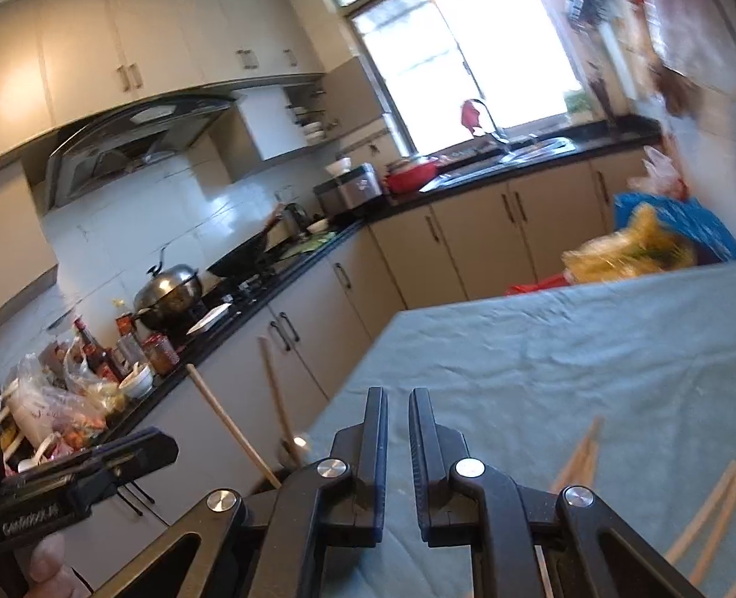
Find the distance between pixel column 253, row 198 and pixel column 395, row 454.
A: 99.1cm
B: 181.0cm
B

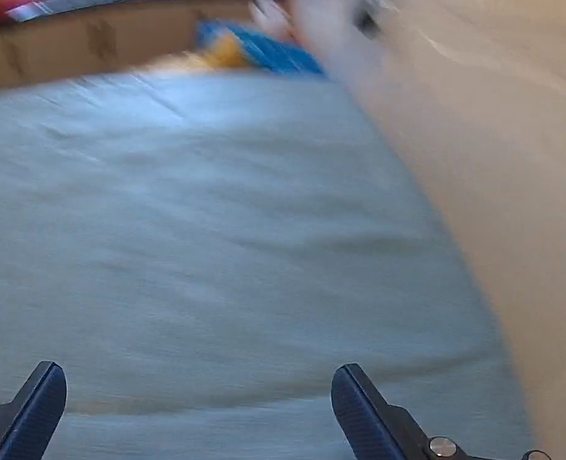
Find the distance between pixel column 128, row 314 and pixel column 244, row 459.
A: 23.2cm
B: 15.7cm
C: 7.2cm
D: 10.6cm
D

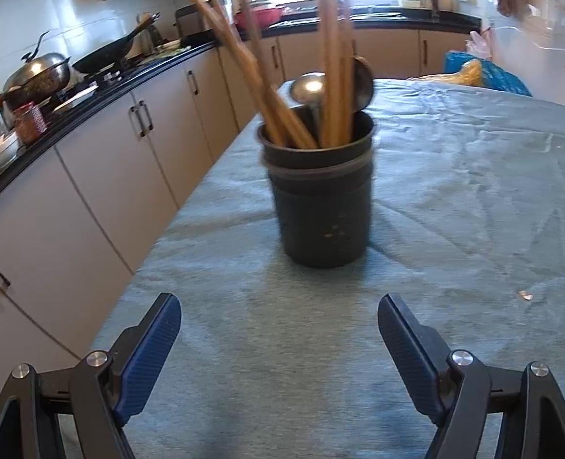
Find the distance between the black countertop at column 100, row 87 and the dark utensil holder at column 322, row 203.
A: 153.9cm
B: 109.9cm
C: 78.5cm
B

